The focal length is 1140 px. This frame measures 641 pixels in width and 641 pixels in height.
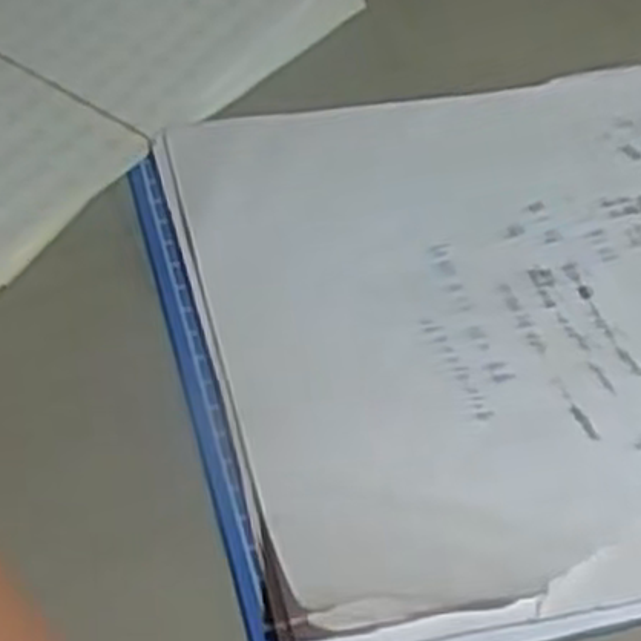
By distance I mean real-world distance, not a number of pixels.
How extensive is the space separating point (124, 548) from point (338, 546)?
0.065 metres

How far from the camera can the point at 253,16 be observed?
0.493 metres

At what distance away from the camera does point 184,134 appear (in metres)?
0.442

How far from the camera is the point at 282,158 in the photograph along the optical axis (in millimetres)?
442

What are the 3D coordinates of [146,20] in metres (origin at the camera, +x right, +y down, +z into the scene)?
(-0.074, -0.127, 0.486)

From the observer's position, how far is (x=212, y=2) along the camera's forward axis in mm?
499

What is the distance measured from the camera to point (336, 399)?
37.5 cm

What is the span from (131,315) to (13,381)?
0.046 meters

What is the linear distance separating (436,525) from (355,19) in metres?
0.251

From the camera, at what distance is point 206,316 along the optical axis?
396 millimetres

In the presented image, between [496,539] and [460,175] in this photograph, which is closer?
[496,539]

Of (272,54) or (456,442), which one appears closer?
(456,442)

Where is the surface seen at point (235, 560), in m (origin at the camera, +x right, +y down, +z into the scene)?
(-0.025, 0.072, 0.338)

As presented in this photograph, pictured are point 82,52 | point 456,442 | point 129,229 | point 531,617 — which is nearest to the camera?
point 531,617

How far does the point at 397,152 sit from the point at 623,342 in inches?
4.59

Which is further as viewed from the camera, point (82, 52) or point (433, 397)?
point (82, 52)

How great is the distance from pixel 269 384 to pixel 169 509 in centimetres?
5.5

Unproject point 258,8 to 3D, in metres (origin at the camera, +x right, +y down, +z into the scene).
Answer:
(-0.027, -0.134, 0.497)

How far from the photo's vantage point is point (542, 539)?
1.125 feet

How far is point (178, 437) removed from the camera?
0.362 meters

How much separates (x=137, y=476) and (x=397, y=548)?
0.084m

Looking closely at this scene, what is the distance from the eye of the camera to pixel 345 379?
0.380 m

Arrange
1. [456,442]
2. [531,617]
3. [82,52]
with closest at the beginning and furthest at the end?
[531,617]
[456,442]
[82,52]
